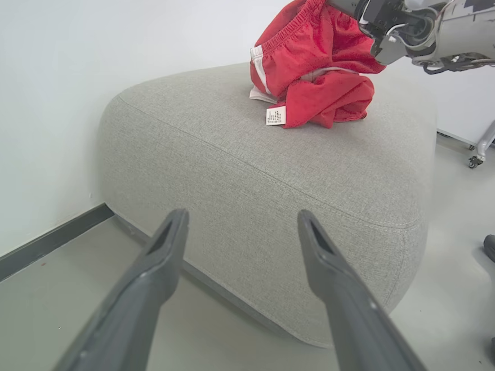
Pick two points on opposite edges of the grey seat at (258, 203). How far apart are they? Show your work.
Real size ≈ 55.4 cm
Endpoints: (98, 189), (427, 218)
Apparent size = √((427 - 98)² + (218 - 189)²) = 330 px
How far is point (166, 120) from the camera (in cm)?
41.1
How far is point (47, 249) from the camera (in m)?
0.566
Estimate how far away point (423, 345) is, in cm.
58.4
